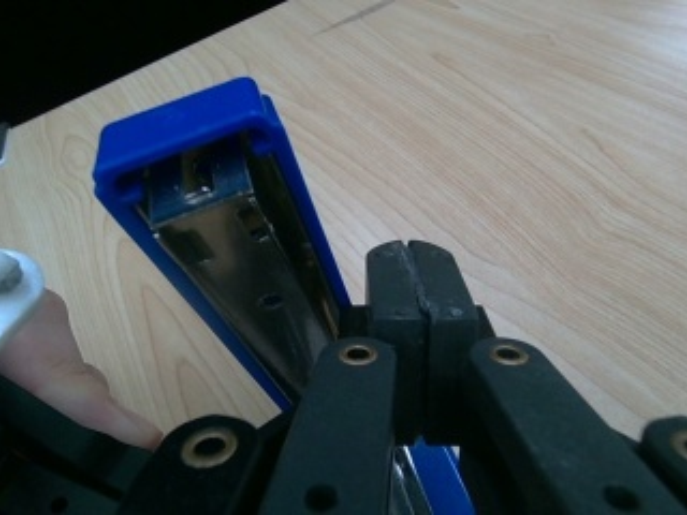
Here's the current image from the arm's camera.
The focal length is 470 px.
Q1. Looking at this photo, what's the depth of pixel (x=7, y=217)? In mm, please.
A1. about 283 millimetres

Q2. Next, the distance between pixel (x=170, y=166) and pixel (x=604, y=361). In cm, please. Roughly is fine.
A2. about 16 centimetres

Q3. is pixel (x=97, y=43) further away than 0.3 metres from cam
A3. yes

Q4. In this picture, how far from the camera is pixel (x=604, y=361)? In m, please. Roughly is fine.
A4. about 0.16 metres

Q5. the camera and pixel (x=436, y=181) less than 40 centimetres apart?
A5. yes

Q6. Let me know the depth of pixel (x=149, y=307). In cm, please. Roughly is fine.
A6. about 22 centimetres

